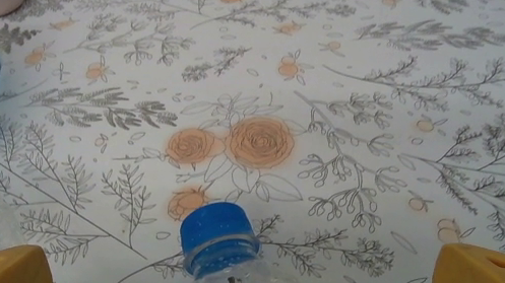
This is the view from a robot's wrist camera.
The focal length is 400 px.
As the picture shows it, must the flowered cover located at (357, 89) be moved right or left so that it lines up with the unmoving gripper? left
Is 32 centimetres of forward travel enough to carry the fingertips beyond the point where they line up with the flowered cover located at (357, 89)? Return a boolean. true
